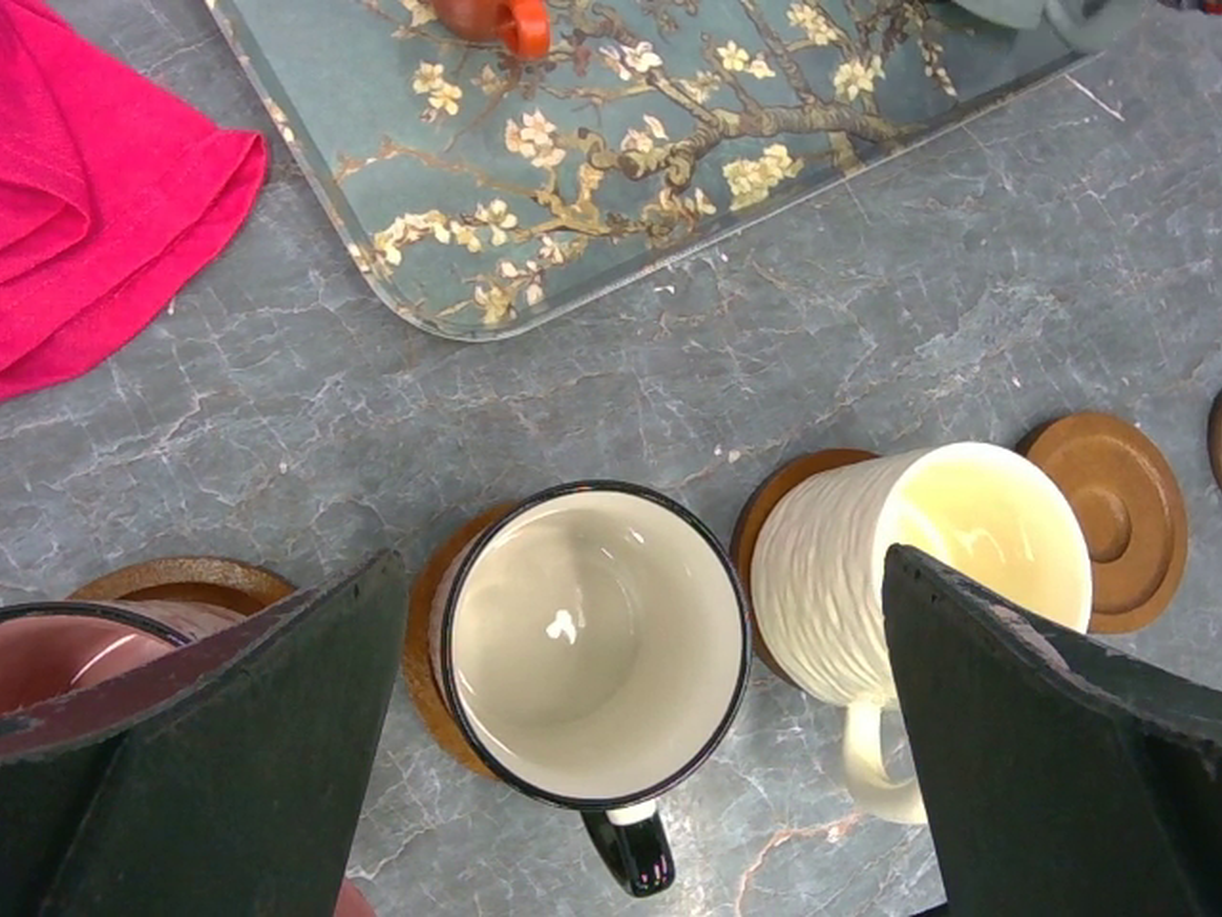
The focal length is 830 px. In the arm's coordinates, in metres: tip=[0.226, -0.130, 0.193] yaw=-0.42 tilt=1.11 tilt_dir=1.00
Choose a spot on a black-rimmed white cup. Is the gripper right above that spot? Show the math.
Black-rimmed white cup: pixel (589, 625)
Spot straight below the gripper: (512, 598)
Gap right in the picture: about 0.031 m
Gap up in the picture: about -0.010 m
Picture right, in the arm's axes = (cos(yaw), sin(yaw)) = (cos(-0.42), sin(-0.42)) = (0.913, -0.408)
Picture up, in the arm's axes = (-sin(yaw), cos(yaw)) = (0.408, 0.913)
Move = gap right * picture right + gap up * picture up = 0.031 * (0.913, -0.408) + (-0.010) * (0.408, 0.913) = (0.024, -0.022) m
Goal = tip + move = (0.226, -0.130) + (0.024, -0.022) = (0.250, -0.152) m
Length of the move = sqrt(0.024^2 + (-0.022)^2) = 0.033 m
Lined up (within 0.02 m)? 0.033 >= 0.02, so no
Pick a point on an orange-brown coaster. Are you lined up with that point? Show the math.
Orange-brown coaster: pixel (776, 486)
Spot straight below the gripper: (512, 598)
Gap right in the picture: about 0.112 m
Gap up in the picture: about 0.048 m
Picture right, in the arm's axes = (cos(yaw), sin(yaw)) = (cos(-0.42), sin(-0.42)) = (0.913, -0.408)
Picture up, in the arm's axes = (-sin(yaw), cos(yaw)) = (0.408, 0.913)
Move = gap right * picture right + gap up * picture up = 0.112 * (0.913, -0.408) + 0.048 * (0.408, 0.913) = (0.122, -0.002) m
Goal = tip + move = (0.226, -0.130) + (0.122, -0.002) = (0.348, -0.132) m
Length of the move = sqrt(0.122^2 + (-0.002)^2) = 0.122 m
Lined up (within 0.02 m)? 0.122 >= 0.02, so no
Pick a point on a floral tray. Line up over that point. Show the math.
Floral tray: pixel (516, 180)
Spot straight below the gripper: (512, 598)
Gap right in the picture: about -0.003 m
Gap up in the picture: about 0.173 m
Picture right, in the arm's axes = (cos(yaw), sin(yaw)) = (cos(-0.42), sin(-0.42)) = (0.913, -0.408)
Picture up, in the arm's axes = (-sin(yaw), cos(yaw)) = (0.408, 0.913)
Move = gap right * picture right + gap up * picture up = -0.003 * (0.913, -0.408) + 0.173 * (0.408, 0.913) = (0.068, 0.159) m
Goal = tip + move = (0.226, -0.130) + (0.068, 0.159) = (0.294, 0.029) m
Length of the move = sqrt(0.068^2 + 0.159^2) = 0.173 m
Lined up before the move (within 0.02 m)? 0.173 >= 0.02, so no
